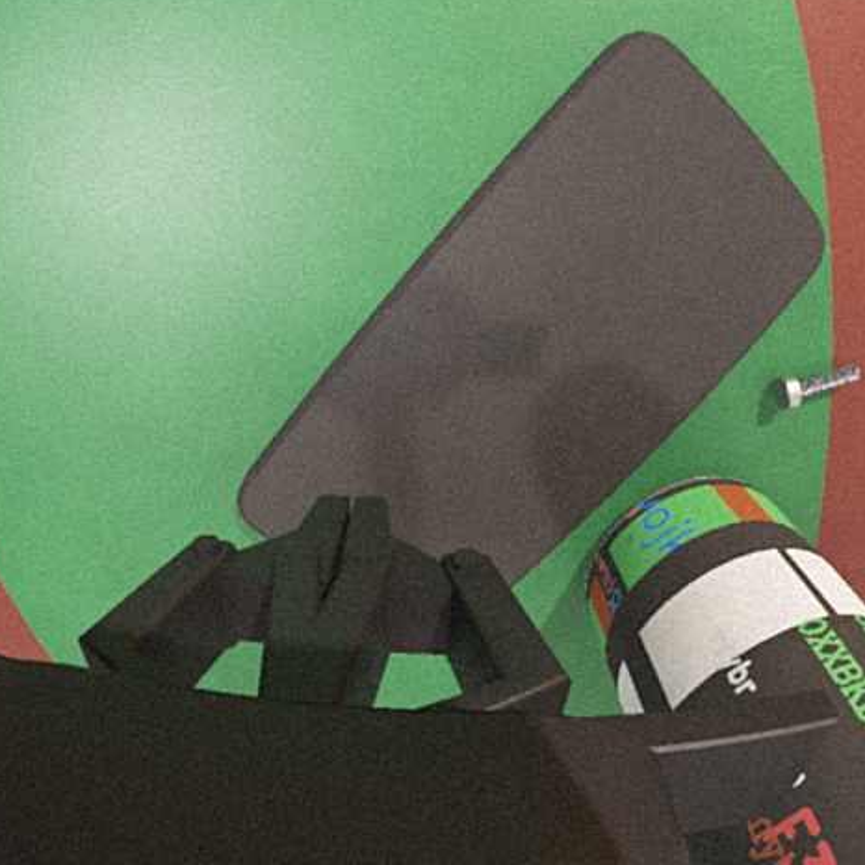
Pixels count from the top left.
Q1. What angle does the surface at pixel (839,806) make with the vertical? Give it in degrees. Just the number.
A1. 0

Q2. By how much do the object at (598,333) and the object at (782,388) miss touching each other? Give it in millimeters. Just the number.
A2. 16

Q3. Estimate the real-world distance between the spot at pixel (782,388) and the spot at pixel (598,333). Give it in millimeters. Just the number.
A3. 59

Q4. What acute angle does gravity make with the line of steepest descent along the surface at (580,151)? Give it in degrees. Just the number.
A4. 90

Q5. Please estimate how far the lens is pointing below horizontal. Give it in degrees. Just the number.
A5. 66

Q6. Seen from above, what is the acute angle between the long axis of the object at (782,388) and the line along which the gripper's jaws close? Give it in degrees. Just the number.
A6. 16

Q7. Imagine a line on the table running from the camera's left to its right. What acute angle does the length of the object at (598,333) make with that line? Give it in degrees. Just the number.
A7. 50

